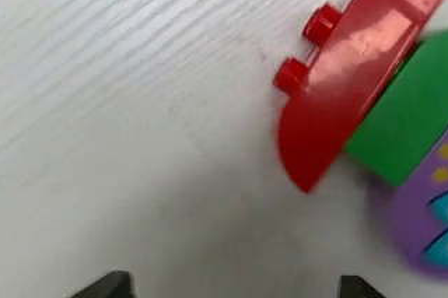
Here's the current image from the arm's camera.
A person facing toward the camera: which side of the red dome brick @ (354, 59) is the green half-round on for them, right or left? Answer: Left.
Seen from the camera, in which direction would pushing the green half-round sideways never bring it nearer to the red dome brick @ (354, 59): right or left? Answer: Right.
